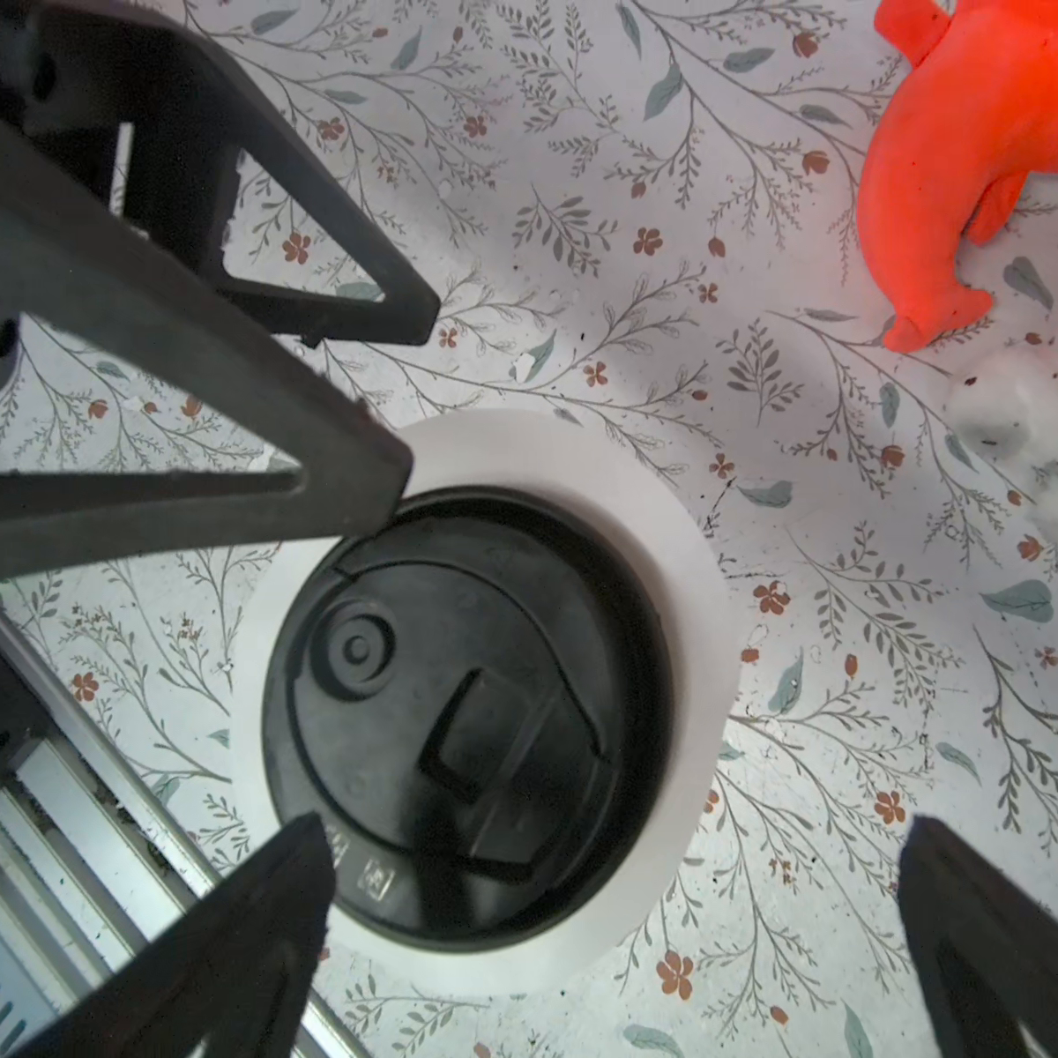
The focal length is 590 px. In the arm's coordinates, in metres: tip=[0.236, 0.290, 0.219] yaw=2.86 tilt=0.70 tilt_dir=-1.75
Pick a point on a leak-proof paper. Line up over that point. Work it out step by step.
Leak-proof paper: pixel (685, 587)
Spot straight below the gripper: (631, 819)
Offset right in the image ≈ 0.012 m
Offset up in the image ≈ 0.044 m
Image right, in the arm's axes = (cos(yaw), sin(yaw)) = (cos(2.86), sin(2.86)) = (-0.961, 0.278)
Image up, in the arm's axes = (-sin(yaw), cos(yaw)) = (-0.278, -0.961)
Move = offset right × image right + offset up × image up = 0.012 × (-0.961, 0.278) + 0.044 × (-0.278, -0.961) = (-0.024, -0.039) m
Goal = tip + move = (0.236, 0.290) + (-0.024, -0.039) = (0.212, 0.251) m
Length of the move = √((-0.024)² + (-0.039)²) = 0.046 m
Lined up before moving (within 0.02 m)? 0.046 ≥ 0.02, so no
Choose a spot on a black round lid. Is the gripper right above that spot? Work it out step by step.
Black round lid: pixel (465, 713)
Spot straight below the gripper: (631, 819)
Offset right in the image ≈ -0.032 m
Offset up in the image ≈ 0.019 m
Image right, in the arm's axes = (cos(yaw), sin(yaw)) = (cos(2.86), sin(2.86)) = (-0.961, 0.278)
Image up, in the arm's axes = (-sin(yaw), cos(yaw)) = (-0.278, -0.961)
Move = offset right × image right + offset up × image up = -0.032 × (-0.961, 0.278) + 0.019 × (-0.278, -0.961) = (0.025, -0.027) m
Goal = tip + move = (0.236, 0.290) + (0.025, -0.027) = (0.261, 0.263) m
Length of the move = √(0.025² + (-0.027)²) = 0.037 m
Lined up (within 0.02 m)? 0.037 ≥ 0.02, so no
